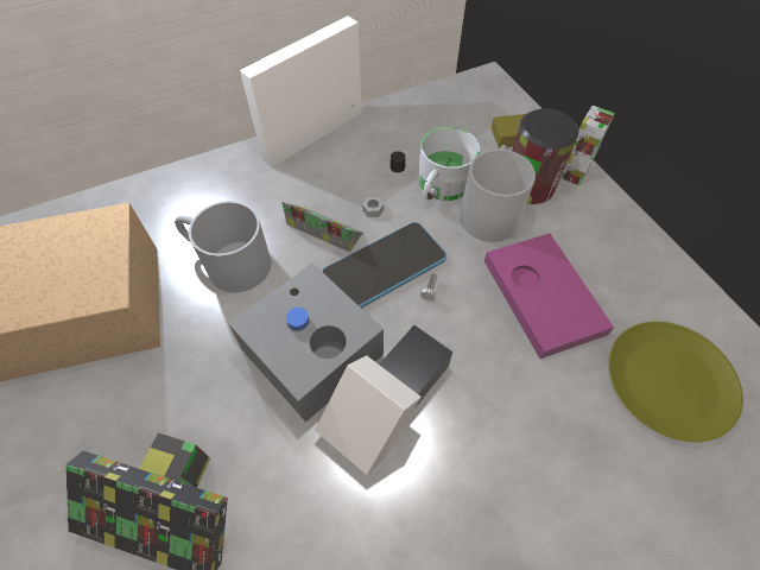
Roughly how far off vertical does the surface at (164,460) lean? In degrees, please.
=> Approx. 90 deg
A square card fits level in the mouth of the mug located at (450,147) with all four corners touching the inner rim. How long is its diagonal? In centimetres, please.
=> Approx. 7 cm
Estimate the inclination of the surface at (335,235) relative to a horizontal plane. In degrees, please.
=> Approx. 90 deg
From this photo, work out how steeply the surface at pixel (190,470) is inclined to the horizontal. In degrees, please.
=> Approx. 89 deg
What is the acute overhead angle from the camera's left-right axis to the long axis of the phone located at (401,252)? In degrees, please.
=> Approx. 33 deg
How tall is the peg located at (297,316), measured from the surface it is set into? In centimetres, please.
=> Approx. 1 cm
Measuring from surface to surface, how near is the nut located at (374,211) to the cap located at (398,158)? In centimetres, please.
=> Approx. 6 cm
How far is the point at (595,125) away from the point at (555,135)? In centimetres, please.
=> Approx. 7 cm
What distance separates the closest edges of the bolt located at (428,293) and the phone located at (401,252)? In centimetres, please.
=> Approx. 1 cm
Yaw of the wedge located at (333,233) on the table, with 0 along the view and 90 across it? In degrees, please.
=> Approx. 62 deg
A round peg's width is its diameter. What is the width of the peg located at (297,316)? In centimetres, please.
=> Approx. 2 cm
